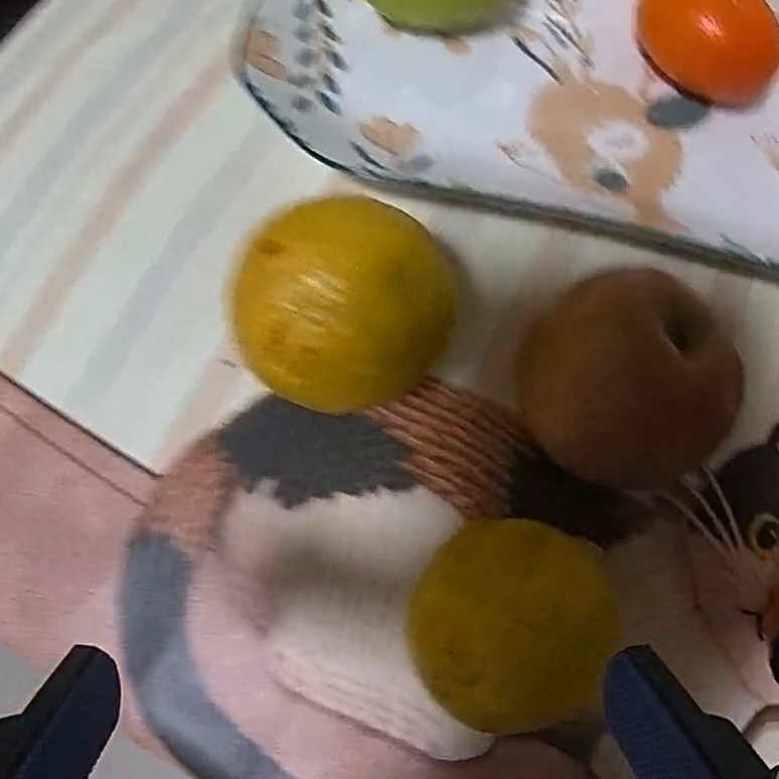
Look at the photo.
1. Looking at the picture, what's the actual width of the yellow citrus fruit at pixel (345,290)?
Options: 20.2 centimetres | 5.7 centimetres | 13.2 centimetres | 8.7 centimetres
5.7 centimetres
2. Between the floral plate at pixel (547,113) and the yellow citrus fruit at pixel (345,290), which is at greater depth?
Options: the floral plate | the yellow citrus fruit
the floral plate
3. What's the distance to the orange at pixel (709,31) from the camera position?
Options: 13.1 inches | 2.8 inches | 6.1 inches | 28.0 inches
6.1 inches
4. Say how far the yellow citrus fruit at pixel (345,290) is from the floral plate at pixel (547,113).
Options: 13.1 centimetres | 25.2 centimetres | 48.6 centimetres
13.1 centimetres
